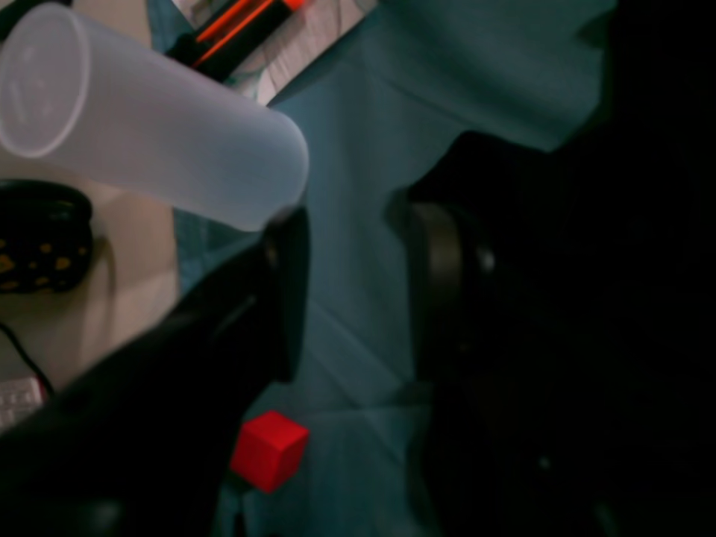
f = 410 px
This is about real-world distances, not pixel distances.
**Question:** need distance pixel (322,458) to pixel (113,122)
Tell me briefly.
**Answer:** That's roughly 20.9 centimetres.

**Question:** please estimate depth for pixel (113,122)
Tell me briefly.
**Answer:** Its depth is about 16.3 centimetres.

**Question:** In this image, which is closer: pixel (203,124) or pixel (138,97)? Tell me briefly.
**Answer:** That would be pixel (138,97).

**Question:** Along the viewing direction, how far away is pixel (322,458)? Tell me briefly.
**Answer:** I'd say 25.0 centimetres.

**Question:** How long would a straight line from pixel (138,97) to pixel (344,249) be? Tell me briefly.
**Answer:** About 12.9 centimetres, straight-line.

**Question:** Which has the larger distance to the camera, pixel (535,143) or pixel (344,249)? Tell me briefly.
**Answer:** Pixel (344,249) lies farther out.

